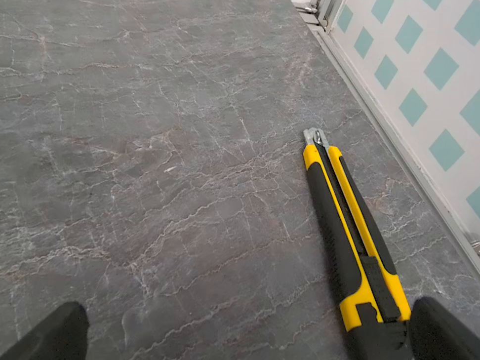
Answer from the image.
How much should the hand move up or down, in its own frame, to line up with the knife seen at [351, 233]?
down: 2.2 inches
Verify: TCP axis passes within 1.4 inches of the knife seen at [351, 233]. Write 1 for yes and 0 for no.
0
